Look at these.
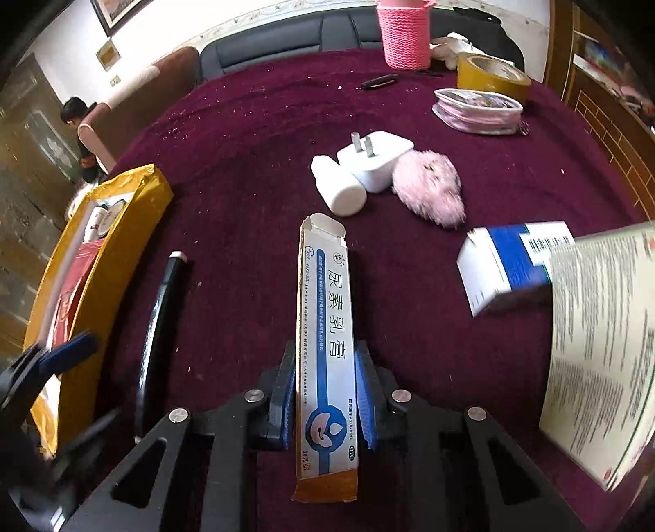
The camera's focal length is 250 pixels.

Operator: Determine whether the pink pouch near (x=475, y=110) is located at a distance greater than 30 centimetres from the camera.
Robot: No.
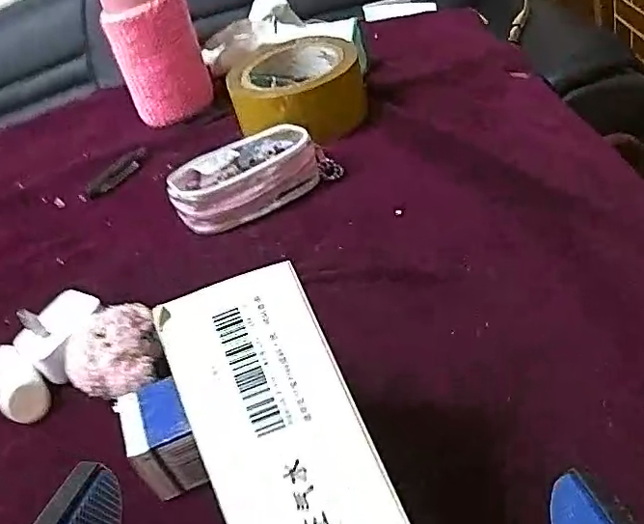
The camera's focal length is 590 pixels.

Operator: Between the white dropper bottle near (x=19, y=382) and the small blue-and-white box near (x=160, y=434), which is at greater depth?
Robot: The white dropper bottle.
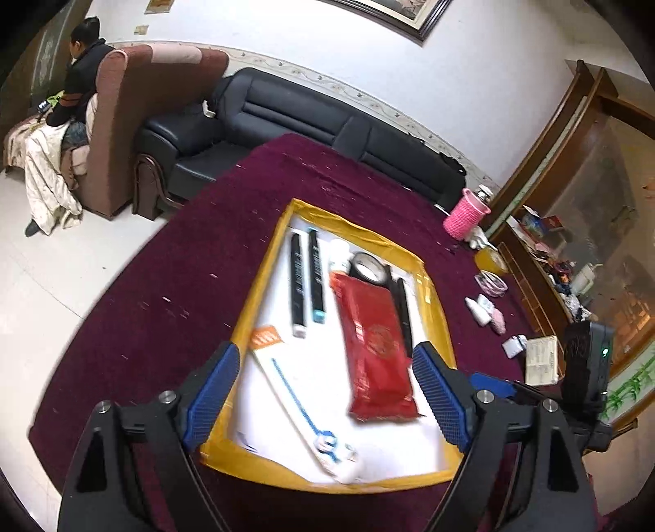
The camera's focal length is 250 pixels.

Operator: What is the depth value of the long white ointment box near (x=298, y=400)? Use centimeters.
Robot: About 17.4 centimetres.
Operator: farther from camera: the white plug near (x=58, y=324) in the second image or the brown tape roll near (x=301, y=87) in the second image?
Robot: The brown tape roll.
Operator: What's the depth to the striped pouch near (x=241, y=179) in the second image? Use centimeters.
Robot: About 36.6 centimetres.
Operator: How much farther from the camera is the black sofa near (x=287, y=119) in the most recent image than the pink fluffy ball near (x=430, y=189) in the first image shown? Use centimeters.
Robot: 115.2 centimetres.
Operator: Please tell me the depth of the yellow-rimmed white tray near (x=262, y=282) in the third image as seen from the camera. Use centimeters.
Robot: About 21.1 centimetres.
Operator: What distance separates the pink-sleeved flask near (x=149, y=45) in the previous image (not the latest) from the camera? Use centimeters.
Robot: About 49.2 centimetres.
